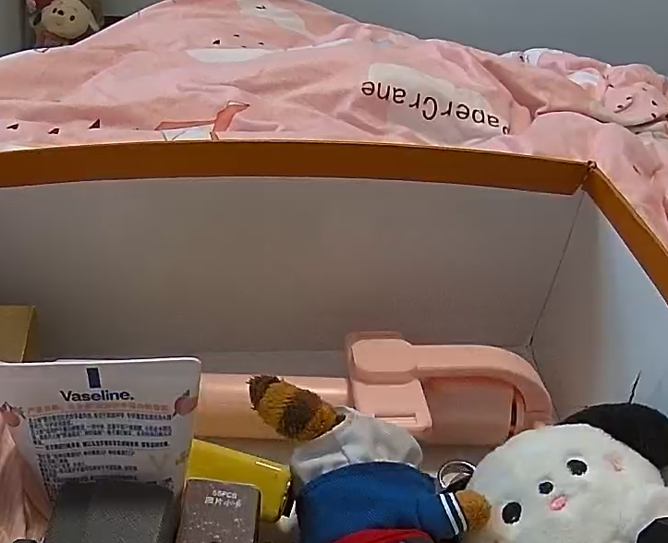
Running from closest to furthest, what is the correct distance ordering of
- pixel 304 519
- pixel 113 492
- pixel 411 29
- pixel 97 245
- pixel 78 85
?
pixel 113 492
pixel 304 519
pixel 97 245
pixel 78 85
pixel 411 29

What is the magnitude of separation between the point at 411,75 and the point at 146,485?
0.65 metres

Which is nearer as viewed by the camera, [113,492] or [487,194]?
[113,492]

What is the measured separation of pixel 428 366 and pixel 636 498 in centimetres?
11.2

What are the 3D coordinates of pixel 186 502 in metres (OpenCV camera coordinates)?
(-0.045, 0.070, 0.199)

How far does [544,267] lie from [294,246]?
0.13 m

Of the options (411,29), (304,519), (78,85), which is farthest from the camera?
(411,29)

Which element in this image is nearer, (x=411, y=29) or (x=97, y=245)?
(x=97, y=245)

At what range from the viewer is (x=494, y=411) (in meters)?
0.30

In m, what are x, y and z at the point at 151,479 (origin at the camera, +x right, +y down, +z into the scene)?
(-0.054, 0.061, 0.192)

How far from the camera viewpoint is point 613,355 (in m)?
0.29

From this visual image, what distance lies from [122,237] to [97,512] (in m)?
0.15

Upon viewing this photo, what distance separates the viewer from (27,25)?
2045 millimetres

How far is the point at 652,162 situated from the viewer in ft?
2.50

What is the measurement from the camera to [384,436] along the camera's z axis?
0.23m

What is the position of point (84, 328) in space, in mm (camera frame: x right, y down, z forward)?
(-119, 26, 315)

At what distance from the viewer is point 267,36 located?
1.09 m

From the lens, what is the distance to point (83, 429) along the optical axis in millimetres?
180

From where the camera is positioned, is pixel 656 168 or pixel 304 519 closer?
pixel 304 519

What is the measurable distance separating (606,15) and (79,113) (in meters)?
1.84

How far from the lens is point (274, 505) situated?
0.713 ft

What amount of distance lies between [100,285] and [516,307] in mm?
209

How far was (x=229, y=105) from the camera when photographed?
25.77 inches
